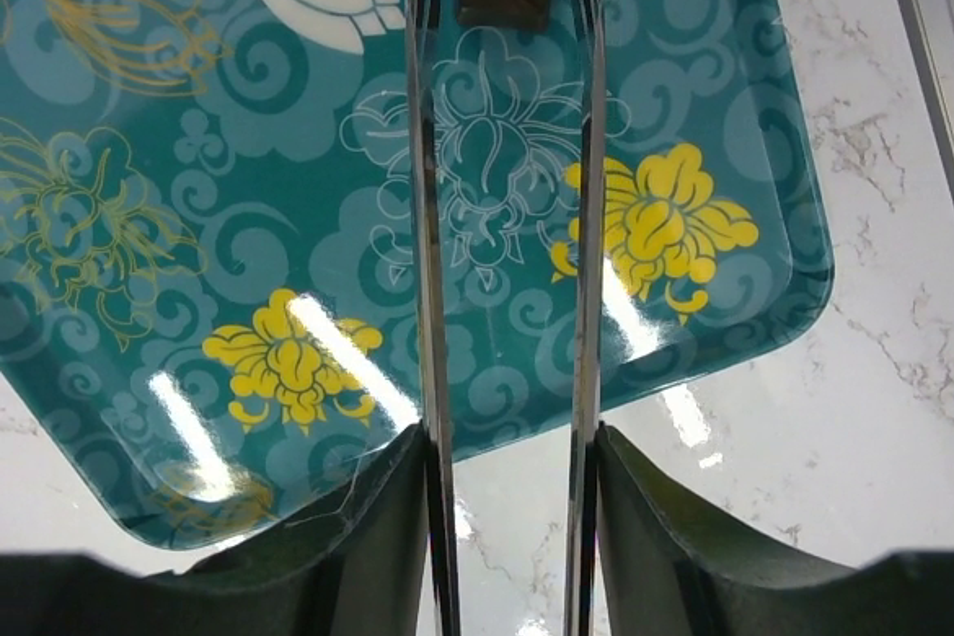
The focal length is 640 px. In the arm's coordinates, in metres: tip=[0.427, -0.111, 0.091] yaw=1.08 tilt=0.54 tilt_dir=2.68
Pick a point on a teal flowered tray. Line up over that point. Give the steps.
Teal flowered tray: pixel (207, 322)
Spot straight below the gripper: (515, 343)
Offset right in the picture ≈ -0.105 m
Offset up in the picture ≈ 0.008 m
Picture right, in the arm's axes = (cos(yaw), sin(yaw)) = (cos(1.08), sin(1.08)) = (0.471, 0.882)
Picture up, in the arm's axes = (-sin(yaw), cos(yaw)) = (-0.882, 0.471)
Move = offset right · picture right + offset up · picture up = -0.105 · (0.471, 0.882) + 0.008 · (-0.882, 0.471) = (-0.057, -0.089) m
Goal = tip + move = (0.427, -0.111) + (-0.057, -0.089) = (0.370, -0.200) m
Length of the move = √((-0.057)² + (-0.089)²) = 0.106 m
Lined up to begin with (within 0.02 m)? 0.106 ≥ 0.02, so no
